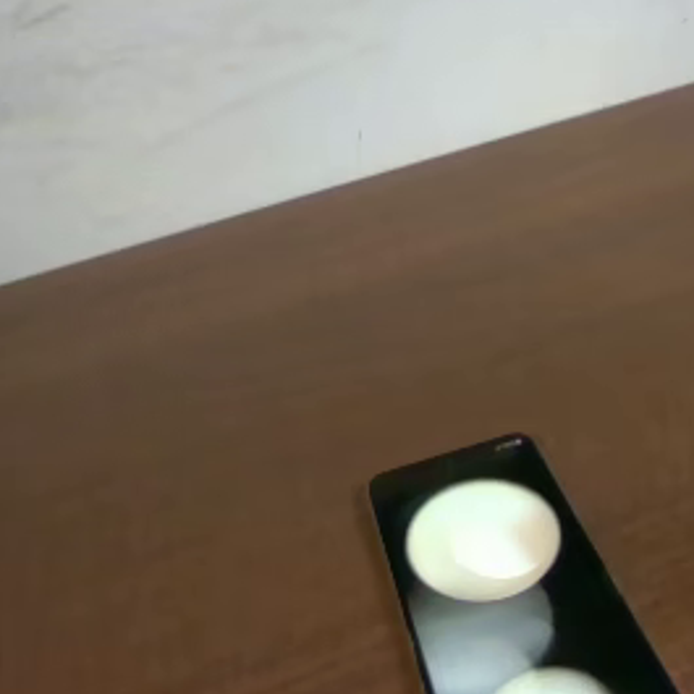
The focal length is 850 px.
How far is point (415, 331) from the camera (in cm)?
45.1
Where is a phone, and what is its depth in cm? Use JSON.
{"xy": [543, 674], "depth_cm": 26.6}
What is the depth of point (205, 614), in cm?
31.7
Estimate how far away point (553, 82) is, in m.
0.65
